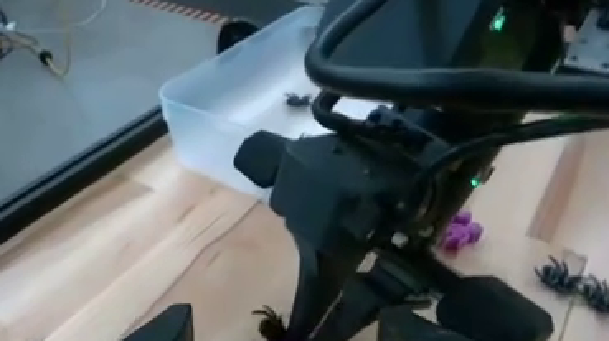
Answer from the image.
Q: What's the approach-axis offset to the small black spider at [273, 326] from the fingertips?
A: 188 mm
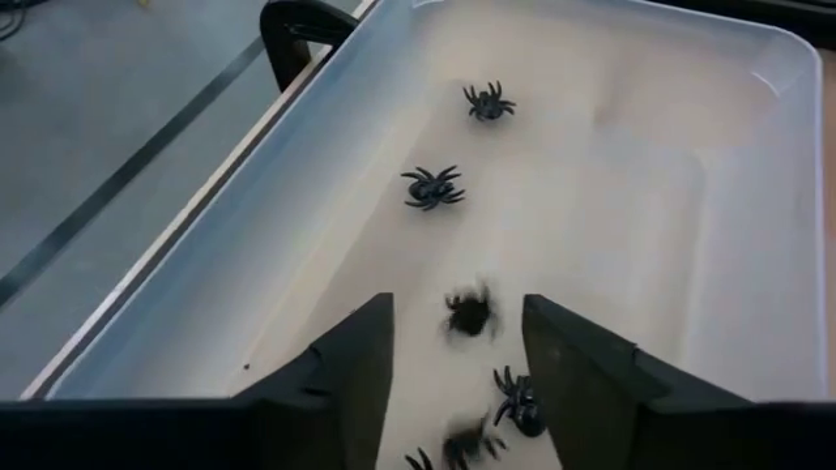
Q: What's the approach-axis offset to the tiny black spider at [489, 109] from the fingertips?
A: 157 mm
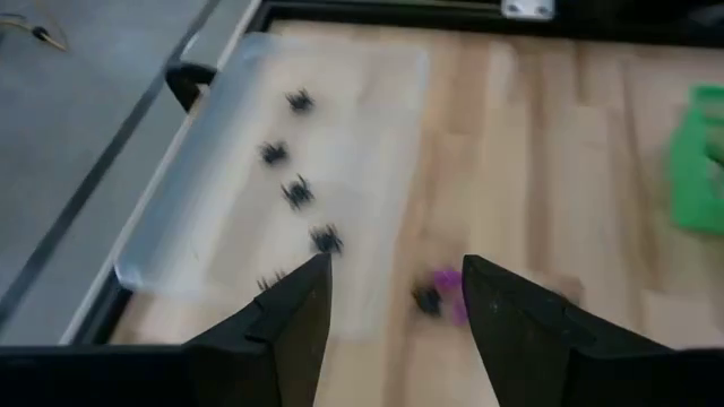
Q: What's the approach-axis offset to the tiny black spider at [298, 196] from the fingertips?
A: 220 mm
